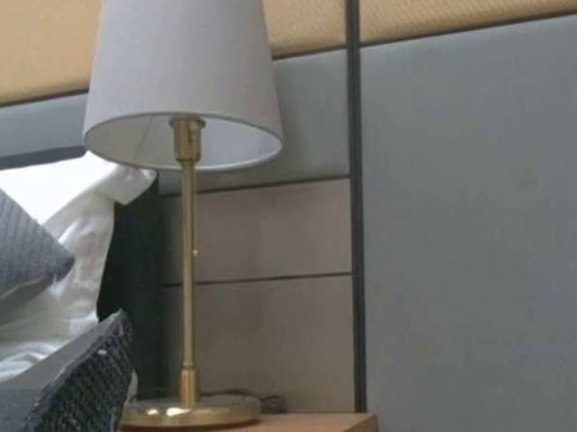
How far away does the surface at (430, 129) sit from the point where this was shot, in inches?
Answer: ~34.7 in
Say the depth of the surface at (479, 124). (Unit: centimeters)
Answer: ~85.3 cm
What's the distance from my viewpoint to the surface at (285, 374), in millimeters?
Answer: ~1006 mm
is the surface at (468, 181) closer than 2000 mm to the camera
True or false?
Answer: true
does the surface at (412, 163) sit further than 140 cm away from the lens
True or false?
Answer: false
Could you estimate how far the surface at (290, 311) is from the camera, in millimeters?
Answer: ~1001 mm
